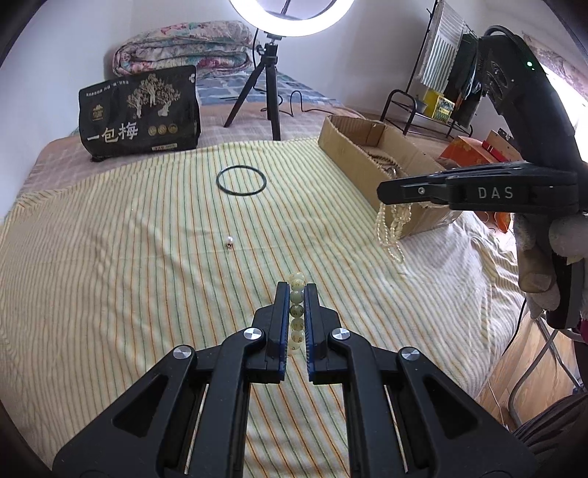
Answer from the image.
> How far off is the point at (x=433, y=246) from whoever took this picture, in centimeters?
28.0 cm
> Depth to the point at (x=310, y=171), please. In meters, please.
0.343 m
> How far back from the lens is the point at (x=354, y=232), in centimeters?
27.1 cm
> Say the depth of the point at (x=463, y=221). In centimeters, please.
35.3 cm
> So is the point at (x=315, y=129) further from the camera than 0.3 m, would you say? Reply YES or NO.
YES
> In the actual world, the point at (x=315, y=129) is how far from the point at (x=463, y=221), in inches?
14.8 in
